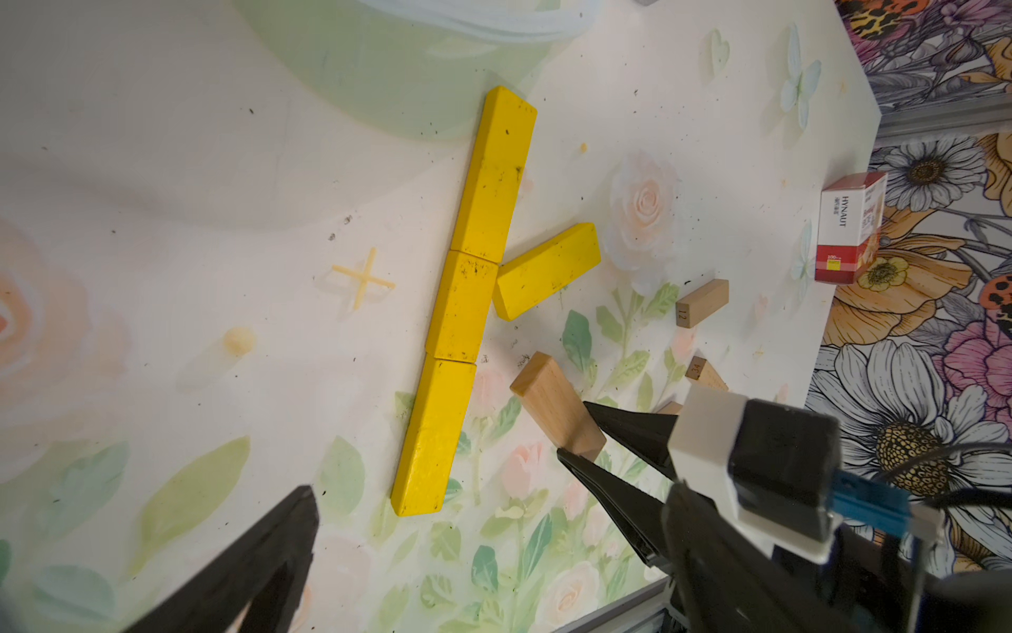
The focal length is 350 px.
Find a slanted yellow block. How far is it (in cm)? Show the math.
Position in the image: (547, 271)
Opposite edges: (533, 249), (559, 291)
Size in pixels = √((559 − 533)² + (291 − 249)²) = 49 px
Real size ≈ 3.4 cm
Distance = focal length × real size / size in pixels = 350 × 3.4 / 49 = 24.3 cm
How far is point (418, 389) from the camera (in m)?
0.214
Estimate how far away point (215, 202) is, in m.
0.152
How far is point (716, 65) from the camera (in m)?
0.333
